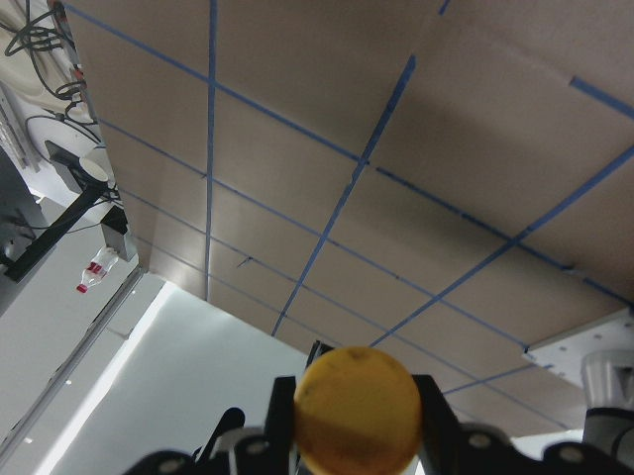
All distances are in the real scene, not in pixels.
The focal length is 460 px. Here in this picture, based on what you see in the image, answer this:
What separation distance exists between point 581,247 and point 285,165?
1.423 feet

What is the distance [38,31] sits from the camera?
0.83 m

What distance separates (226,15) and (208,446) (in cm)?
46.5

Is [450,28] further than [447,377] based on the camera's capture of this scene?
No

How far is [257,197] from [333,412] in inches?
28.59

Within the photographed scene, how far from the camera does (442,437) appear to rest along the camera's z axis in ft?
0.39

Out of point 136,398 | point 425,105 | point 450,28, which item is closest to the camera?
point 450,28

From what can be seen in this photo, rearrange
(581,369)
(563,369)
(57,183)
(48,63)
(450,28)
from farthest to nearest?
(57,183)
(48,63)
(563,369)
(581,369)
(450,28)

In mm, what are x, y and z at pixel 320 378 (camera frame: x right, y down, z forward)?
(0, 42, 137)

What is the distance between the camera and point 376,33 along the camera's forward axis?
0.48 m

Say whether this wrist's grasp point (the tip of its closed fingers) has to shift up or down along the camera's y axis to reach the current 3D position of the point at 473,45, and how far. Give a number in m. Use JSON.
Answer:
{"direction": "up", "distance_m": 0.245}

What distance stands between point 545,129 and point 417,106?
0.14 meters

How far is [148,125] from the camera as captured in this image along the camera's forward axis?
0.80m

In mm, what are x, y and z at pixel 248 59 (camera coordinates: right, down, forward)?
(-90, -225, 583)

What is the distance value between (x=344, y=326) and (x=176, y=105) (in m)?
0.67

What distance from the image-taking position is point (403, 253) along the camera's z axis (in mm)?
786

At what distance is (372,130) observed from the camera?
0.59 m

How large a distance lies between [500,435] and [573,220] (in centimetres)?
53.3

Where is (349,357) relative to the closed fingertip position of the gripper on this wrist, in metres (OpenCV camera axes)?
(-0.003, -0.021, -0.020)

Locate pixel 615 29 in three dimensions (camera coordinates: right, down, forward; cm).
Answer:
(24.8, -17.5, 38.2)

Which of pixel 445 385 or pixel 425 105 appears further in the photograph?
pixel 445 385

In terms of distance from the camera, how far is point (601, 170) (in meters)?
0.50

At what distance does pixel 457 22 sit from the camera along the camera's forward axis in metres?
0.43

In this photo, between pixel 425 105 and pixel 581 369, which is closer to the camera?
pixel 425 105

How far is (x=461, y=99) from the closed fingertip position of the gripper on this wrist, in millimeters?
423

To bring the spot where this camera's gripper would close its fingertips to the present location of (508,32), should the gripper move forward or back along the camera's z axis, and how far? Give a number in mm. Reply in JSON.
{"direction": "forward", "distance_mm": 261}

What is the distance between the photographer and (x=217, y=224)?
1.00 metres
